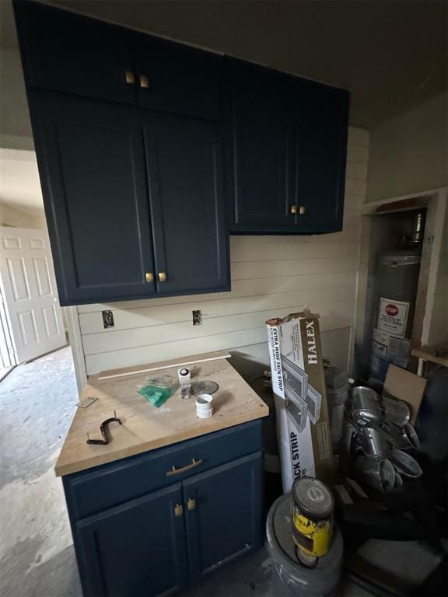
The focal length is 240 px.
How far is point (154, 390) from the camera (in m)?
1.220
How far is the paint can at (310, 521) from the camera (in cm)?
97.2
